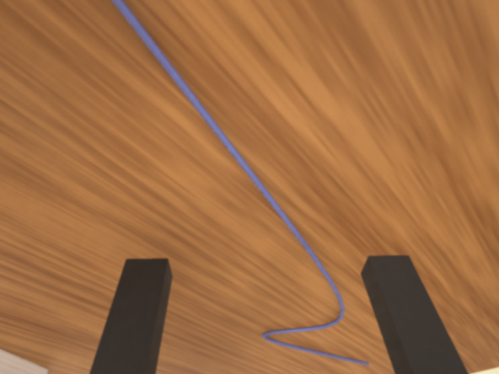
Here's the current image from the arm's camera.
How much approach distance remains between the fingertips and the box at (6,368)?
Options: 1.3 inches | 2.7 inches
=> 2.7 inches
Is the closest approach of the TCP's axis to the surface at (254,19) within 1.5 inches?
Options: No | Yes
=> No
At what distance from the camera does the surface at (254,19) appear?
Options: 5.3 inches | 2.9 inches | 0.9 inches | 1.6 inches
=> 5.3 inches
Camera view: the box at (6,368) left or right of the gripper?
Options: left | right
=> left
Relative to the TCP, is the surface at (83,9) off to the right?
Options: Yes | No
=> No
How far does the hand have to reach forward to get level with the surface at (83,9)?
Options: 3.3 inches | 6.9 inches | 14.3 inches | 29.7 inches
=> 3.3 inches
